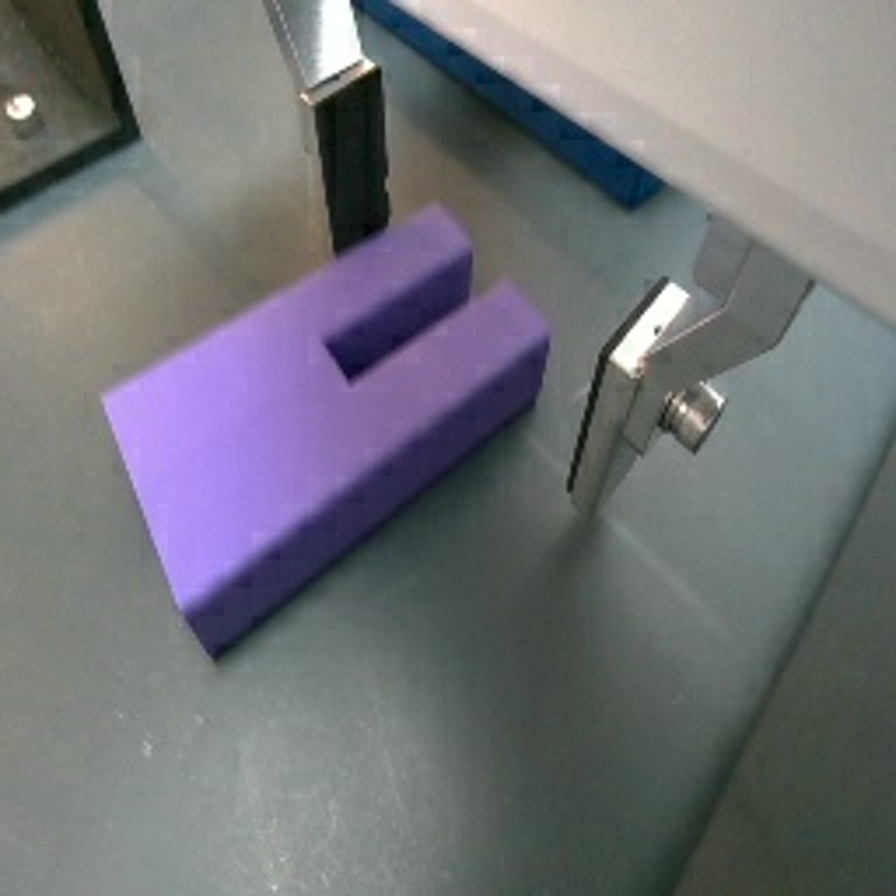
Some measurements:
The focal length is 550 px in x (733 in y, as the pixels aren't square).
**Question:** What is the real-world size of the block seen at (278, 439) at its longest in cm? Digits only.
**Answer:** 9.8

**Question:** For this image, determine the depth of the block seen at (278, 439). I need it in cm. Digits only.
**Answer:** 12.5

